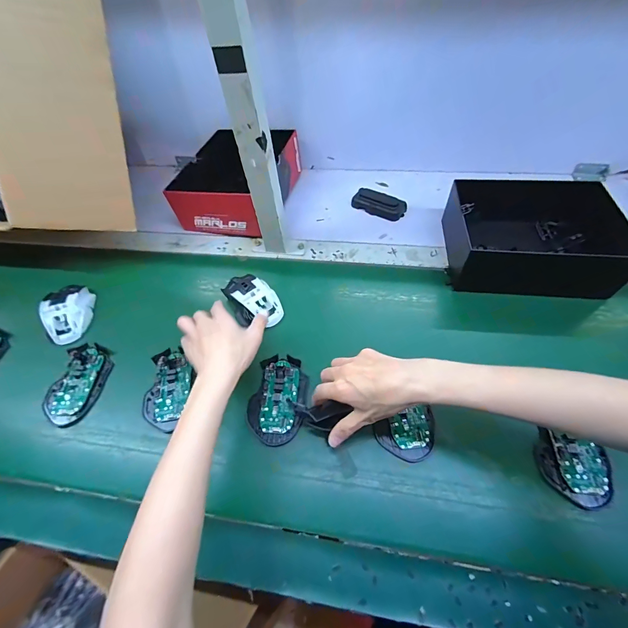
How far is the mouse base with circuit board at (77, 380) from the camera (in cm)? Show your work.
Edges: (97, 343), (56, 426)
Physical span ≈ 13.0 cm
Span in pixels = √((97 - 56)² + (426 - 343)²) = 93 px
Focal length ≈ 320 px
Distance = focal length × physical span / span in pixels = 320 × 13.0 / 93 = 44.7 cm
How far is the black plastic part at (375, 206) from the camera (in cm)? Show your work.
Edges: (352, 196), (405, 213)
Physical span ≈ 10.8 cm
Span in pixels = √((405 - 352)² + (213 - 196)²) = 56 px
Distance = focal length × physical span / span in pixels = 320 × 10.8 / 56 = 61.7 cm
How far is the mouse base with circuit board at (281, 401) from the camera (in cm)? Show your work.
Edges: (287, 354), (267, 446)
Physical span ≈ 12.4 cm
Span in pixels = √((287 - 267)² + (446 - 354)²) = 94 px
Distance = focal length × physical span / span in pixels = 320 × 12.4 / 94 = 42.2 cm
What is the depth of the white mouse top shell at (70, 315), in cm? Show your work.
Edges: (67, 286), (67, 345)
Physical span ≈ 9.5 cm
Span in pixels = 345 - 286 = 59 px
Distance = focal length × physical span / span in pixels = 320 × 9.5 / 59 = 51.5 cm
